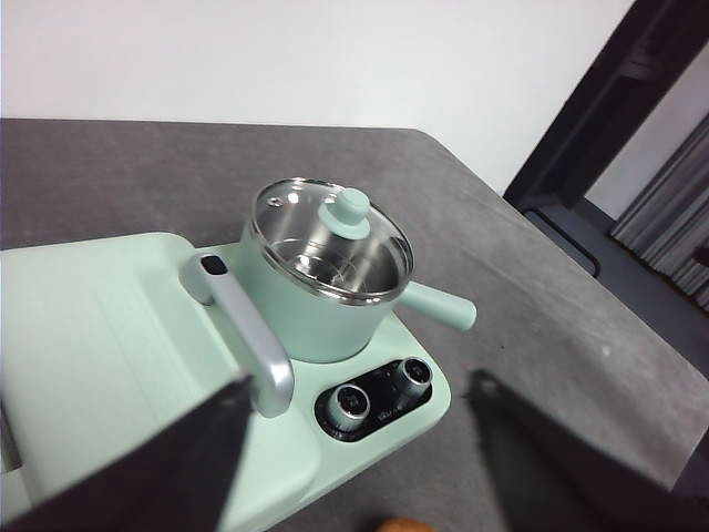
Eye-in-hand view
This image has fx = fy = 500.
Question: Is the knob @ (348, 403) or the lid @ (318, 229) longer in real life?
Answer: lid

Question: What should the robot do to move the lid @ (318, 229) to where the knob @ (348, 403) is? Give the distances along the camera's left/right, up/down and forward/back. In inches, please.
Answer: right by 1.1; down by 5.6; back by 1.1

